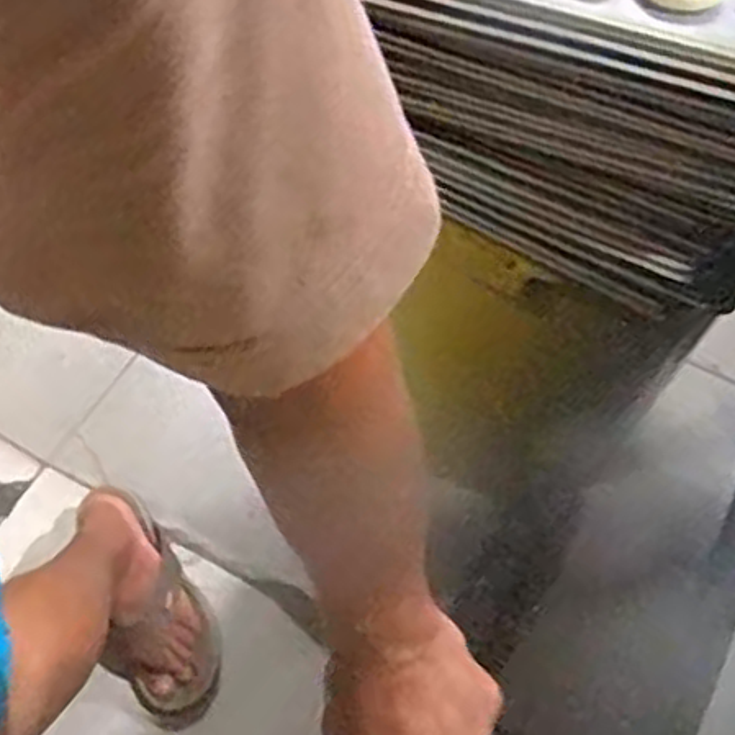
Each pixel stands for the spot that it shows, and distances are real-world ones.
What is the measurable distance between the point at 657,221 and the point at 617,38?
0.13 meters

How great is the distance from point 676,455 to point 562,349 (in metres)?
0.48

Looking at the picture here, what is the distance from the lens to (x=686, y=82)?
2.092ft

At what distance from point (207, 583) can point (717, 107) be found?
2.655 feet

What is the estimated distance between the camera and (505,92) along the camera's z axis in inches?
26.90

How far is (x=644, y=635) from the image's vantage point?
110.0cm

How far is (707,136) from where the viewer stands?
0.65m

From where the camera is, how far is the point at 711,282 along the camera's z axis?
0.72 meters

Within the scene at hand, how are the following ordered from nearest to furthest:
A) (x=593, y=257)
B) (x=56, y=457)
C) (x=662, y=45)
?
(x=662, y=45), (x=593, y=257), (x=56, y=457)

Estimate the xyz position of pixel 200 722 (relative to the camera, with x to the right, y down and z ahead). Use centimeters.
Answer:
(-18.7, 39.4, 110.2)

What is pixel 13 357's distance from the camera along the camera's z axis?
1244 mm

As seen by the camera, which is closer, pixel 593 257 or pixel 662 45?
pixel 662 45

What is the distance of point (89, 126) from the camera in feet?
0.59

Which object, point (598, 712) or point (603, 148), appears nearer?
point (603, 148)

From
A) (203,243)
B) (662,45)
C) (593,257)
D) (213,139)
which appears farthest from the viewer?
(593,257)

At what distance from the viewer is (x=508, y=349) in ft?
2.98

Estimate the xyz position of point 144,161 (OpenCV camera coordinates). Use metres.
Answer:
(-0.044, -0.041, 0.188)

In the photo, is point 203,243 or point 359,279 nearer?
point 203,243

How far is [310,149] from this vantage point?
0.21m

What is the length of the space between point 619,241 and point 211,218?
57.1 centimetres

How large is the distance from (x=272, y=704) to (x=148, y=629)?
6.40 inches

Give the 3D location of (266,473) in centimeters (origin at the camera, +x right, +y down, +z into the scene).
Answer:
(-4.1, 4.2, 39.1)

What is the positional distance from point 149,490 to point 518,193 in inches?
26.67
